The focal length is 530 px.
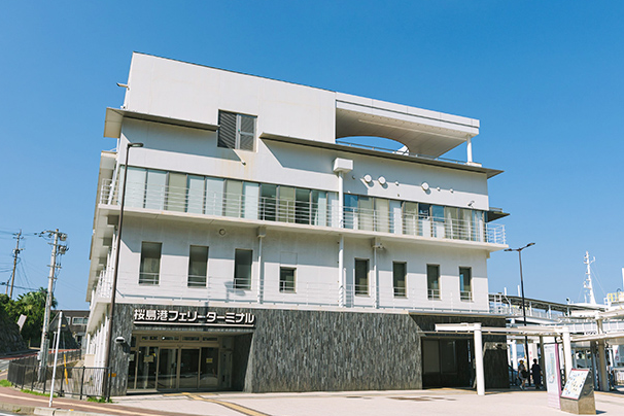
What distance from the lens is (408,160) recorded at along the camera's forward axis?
30465mm

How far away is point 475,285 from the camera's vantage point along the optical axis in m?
30.4

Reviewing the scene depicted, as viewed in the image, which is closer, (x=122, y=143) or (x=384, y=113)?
(x=122, y=143)

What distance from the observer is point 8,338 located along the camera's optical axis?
238ft

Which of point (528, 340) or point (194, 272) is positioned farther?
point (528, 340)

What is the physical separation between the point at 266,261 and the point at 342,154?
7355mm

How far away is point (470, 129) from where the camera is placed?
3218 cm

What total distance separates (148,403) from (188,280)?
7089 mm

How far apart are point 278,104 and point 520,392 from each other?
19766mm

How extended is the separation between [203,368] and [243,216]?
7726mm

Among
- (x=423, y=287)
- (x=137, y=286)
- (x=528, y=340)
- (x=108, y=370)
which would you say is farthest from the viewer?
(x=528, y=340)

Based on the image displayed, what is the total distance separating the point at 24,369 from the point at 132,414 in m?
13.6

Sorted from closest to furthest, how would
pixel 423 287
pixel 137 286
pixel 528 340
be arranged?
pixel 137 286 < pixel 423 287 < pixel 528 340

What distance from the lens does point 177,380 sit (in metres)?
25.3

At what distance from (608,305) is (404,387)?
56.6m

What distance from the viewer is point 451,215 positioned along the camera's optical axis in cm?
3079

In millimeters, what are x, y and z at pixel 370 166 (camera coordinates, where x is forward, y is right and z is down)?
(29781, 3302, -2355)

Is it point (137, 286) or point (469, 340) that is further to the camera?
point (469, 340)

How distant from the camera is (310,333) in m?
25.5

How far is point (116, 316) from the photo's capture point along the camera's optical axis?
22.9 m

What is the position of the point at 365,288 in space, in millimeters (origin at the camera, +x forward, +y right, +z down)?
(28356, 2882, 4385)

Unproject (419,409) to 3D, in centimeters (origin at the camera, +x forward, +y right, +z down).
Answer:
(1725, 360, 673)

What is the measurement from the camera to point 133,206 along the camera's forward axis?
24699 mm
